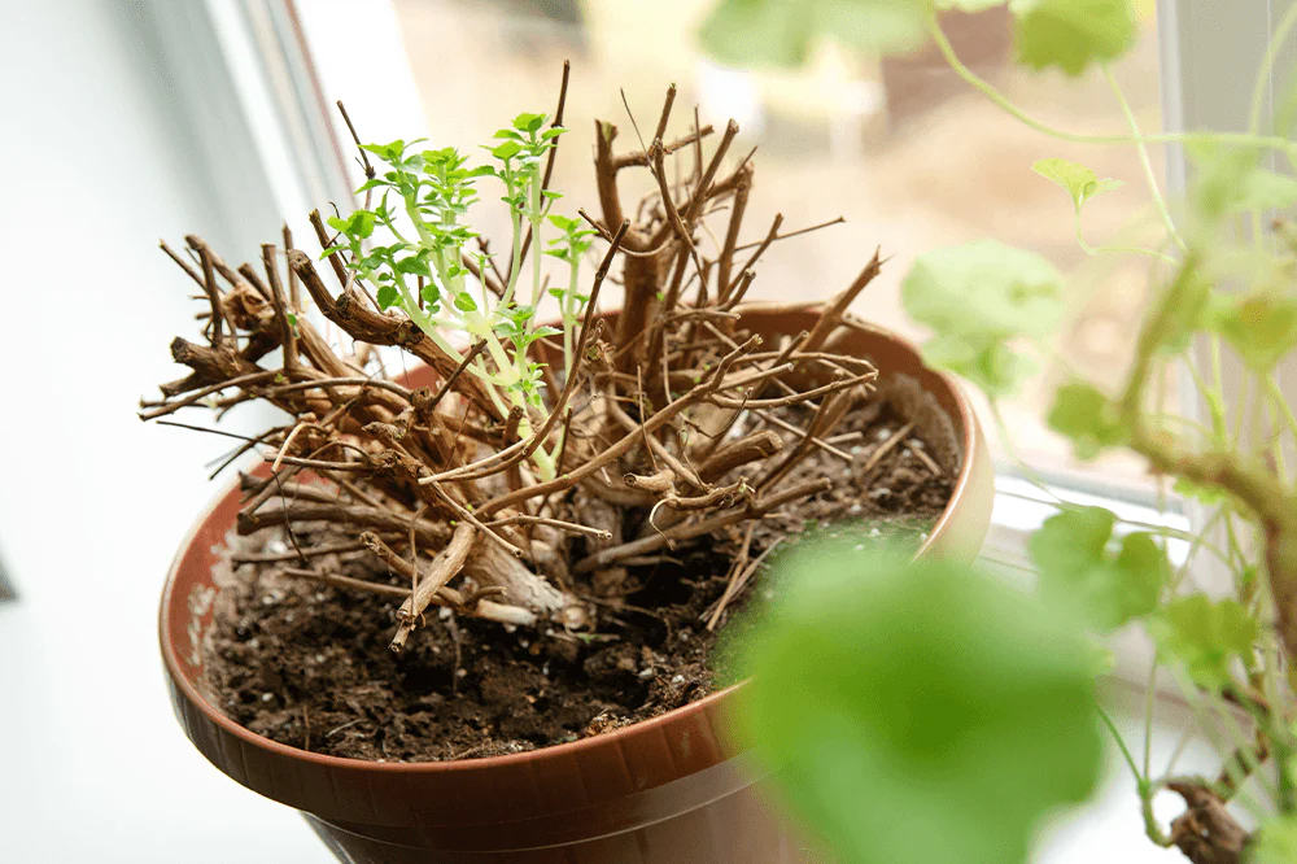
> Need to know how long the pale green sprout at (444,247) is before moving on.
A) 3.1 centimetres
B) 6.4 centimetres
C) 4.5 centimetres
D) 9.2 centimetres
D) 9.2 centimetres
> Looking at this photo, what's the depth of the pale green sprout at (444,247)?
A) 36.7 centimetres
B) 55.3 centimetres
C) 24.4 centimetres
A) 36.7 centimetres
> How wide should I open the fingers to get around the pale green sprout at (444,247)?
A) 2.9 centimetres
B) 5.5 centimetres
B) 5.5 centimetres
> Tell me how far into the scene the brown pot at (550,784) sits, measured from the camera.
A) 35.1 centimetres
B) 49.6 centimetres
A) 35.1 centimetres
> Tell me the distance between the pale green sprout at (444,247) and the brown pot at (550,784).
A) 6.1 centimetres
B) 13.3 centimetres
B) 13.3 centimetres
